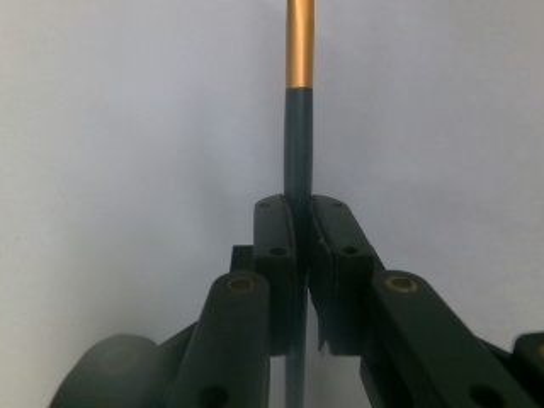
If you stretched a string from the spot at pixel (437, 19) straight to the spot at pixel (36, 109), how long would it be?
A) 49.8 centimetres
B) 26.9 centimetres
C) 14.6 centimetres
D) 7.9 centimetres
C
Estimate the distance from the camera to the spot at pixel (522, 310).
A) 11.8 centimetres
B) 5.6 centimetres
A
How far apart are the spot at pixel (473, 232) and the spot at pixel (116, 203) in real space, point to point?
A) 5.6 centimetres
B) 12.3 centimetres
B
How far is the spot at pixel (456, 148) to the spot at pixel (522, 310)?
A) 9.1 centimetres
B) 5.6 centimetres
B
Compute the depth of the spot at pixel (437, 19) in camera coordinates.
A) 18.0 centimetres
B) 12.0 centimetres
B
